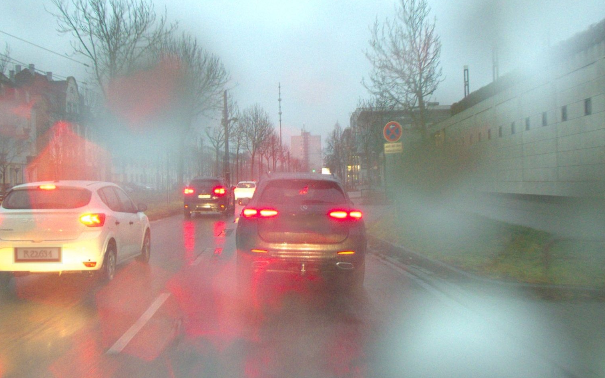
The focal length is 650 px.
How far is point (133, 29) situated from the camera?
1000 inches

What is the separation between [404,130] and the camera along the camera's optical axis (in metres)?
19.4

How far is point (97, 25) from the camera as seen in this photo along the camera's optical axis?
24.6 m

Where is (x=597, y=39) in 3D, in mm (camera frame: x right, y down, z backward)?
(11224, -5430, -24507)

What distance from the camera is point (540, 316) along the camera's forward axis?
23.4 ft

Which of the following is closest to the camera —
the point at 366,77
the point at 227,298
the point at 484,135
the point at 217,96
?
the point at 227,298

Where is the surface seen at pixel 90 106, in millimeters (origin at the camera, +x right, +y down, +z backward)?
(-16507, -6146, -50147)

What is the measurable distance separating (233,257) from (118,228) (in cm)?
238

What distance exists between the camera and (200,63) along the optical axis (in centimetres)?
3780

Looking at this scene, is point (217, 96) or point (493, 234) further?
point (217, 96)

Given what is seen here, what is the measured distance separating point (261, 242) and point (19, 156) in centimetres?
341

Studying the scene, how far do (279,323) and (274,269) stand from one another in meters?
0.65

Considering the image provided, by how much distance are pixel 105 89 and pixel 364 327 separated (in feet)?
60.4

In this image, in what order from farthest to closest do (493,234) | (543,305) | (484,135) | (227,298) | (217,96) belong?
(484,135) > (217,96) > (493,234) > (227,298) > (543,305)

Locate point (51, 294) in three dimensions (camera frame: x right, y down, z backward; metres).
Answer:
(-3.27, 1.31, -8.44)

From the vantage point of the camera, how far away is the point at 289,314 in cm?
823

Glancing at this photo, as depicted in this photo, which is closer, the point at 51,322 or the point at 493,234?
the point at 51,322

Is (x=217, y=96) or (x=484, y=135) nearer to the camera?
(x=217, y=96)

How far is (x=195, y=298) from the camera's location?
8.24 m

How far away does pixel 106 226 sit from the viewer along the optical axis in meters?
8.88

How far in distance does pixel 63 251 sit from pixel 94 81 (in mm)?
15474

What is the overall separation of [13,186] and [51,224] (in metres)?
0.91

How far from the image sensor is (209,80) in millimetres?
35342
